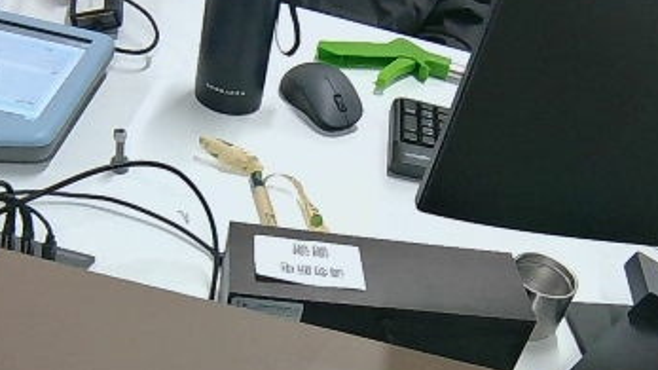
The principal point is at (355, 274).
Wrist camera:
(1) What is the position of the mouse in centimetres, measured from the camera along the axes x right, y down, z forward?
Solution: [-3.9, -19.5, 91.9]
